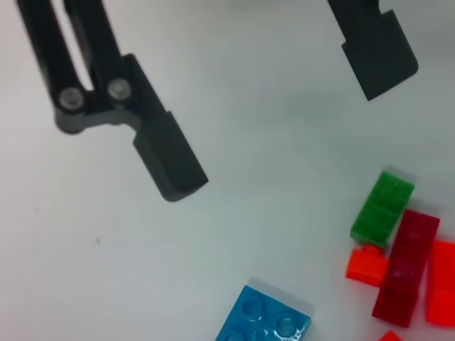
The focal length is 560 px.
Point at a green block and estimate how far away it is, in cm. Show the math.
Position in the image: (390, 196)
Endpoints: (366, 202), (398, 219)
Apparent size = sqrt((398 - 366)^2 + (219 - 202)^2) = 36 px
True size ≈ 1.6 cm
Depth = focal length * true size / apparent size = 560 * 1.6 / 36 = 24.9 cm
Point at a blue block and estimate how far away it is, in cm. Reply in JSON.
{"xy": [259, 339], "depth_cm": 23.0}
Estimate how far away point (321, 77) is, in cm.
27.7
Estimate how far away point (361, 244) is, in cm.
24.8
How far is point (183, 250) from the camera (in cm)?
25.1
